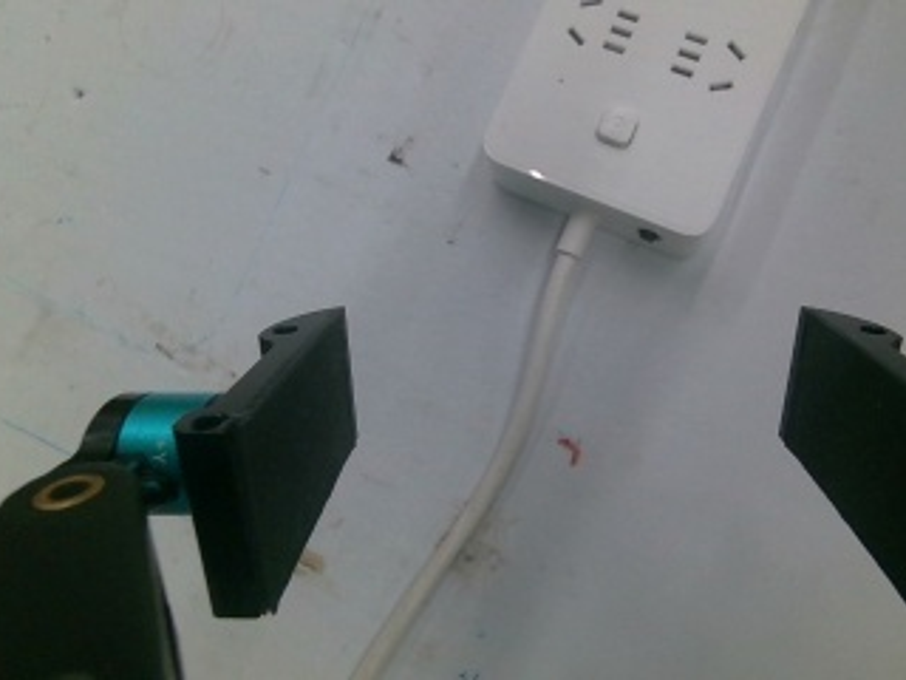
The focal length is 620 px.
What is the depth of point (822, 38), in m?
0.234
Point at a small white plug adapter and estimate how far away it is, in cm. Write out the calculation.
Location: (627, 128)
Edge pixels: (527, 44), (759, 135)
Apparent size = sqrt((759 - 527)^2 + (135 - 44)^2) = 249 px
Real size ≈ 8.6 cm
Distance = focal length * real size / apparent size = 620 * 8.6 / 249 = 21.4 cm
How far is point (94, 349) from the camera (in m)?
0.258
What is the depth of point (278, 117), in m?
0.259
